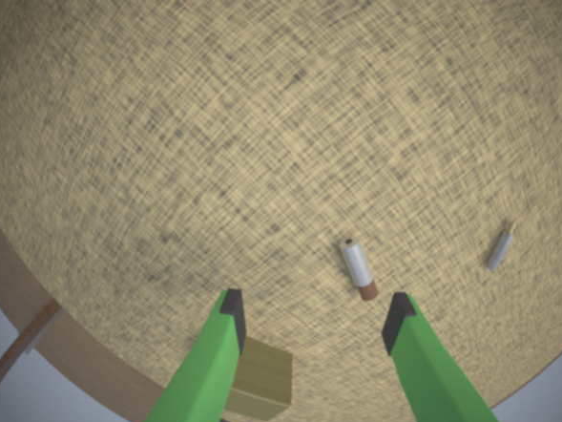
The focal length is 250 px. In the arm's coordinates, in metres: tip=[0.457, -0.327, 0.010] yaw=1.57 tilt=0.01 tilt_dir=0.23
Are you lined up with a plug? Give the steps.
Plug: pixel (501, 247)
Going straight down, the gripper lands at: (310, 236)
Gap right in the image ~ 0.163 m
Gap up in the image ~ -0.001 m
Image right, in the arm's axes = (cos(yaw), sin(yaw)) = (cos(1.57), sin(1.57)) = (0.001, 1.000)
Image up, in the arm's axes = (-sin(yaw), cos(yaw)) = (-1.000, 0.001)
Move = gap right * image right + gap up * image up = 0.163 * (0.001, 1.000) + (-0.001) * (-1.000, 0.001) = (0.001, 0.163) m
New position = tip + move = (0.457, -0.327) + (0.001, 0.163) = (0.458, -0.164) m
Length of the move = sqrt(0.001**2 + 0.163**2) = 0.163 m
Lined up (within 0.02 m)? 0.163 >= 0.02, so no
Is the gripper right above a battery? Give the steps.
Battery: pixel (359, 267)
Going straight down, the gripper lands at: (310, 236)
Gap right in the image ~ 0.033 m
Gap up in the image ~ -0.015 m
Image right, in the arm's axes = (cos(yaw), sin(yaw)) = (cos(1.57), sin(1.57)) = (0.001, 1.000)
Image up, in the arm's axes = (-sin(yaw), cos(yaw)) = (-1.000, 0.001)
Move = gap right * image right + gap up * image up = 0.033 * (0.001, 1.000) + (-0.015) * (-1.000, 0.001) = (0.015, 0.033) m
New position = tip + move = (0.457, -0.327) + (0.015, 0.033) = (0.472, -0.294) m
Length of the move = sqrt(0.015**2 + 0.033**2) = 0.036 m
Lined up (within 0.02 m)? 0.036 >= 0.02, so no
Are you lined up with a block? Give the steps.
Block: pixel (260, 382)
Going straight down, the gripper lands at: (310, 236)
Gap right in the image ~ -0.034 m
Gap up in the image ~ -0.111 m
Image right, in the arm's axes = (cos(yaw), sin(yaw)) = (cos(1.57), sin(1.57)) = (0.001, 1.000)
Image up, in the arm's axes = (-sin(yaw), cos(yaw)) = (-1.000, 0.001)
Move = gap right * image right + gap up * image up = -0.034 * (0.001, 1.000) + (-0.111) * (-1.000, 0.001) = (0.111, -0.034) m
New position = tip + move = (0.457, -0.327) + (0.111, -0.034) = (0.568, -0.361) m
Length of the move = sqrt(0.111**2 + (-0.034)**2) = 0.116 m
Lined up (within 0.02 m)? 0.116 >= 0.02, so no
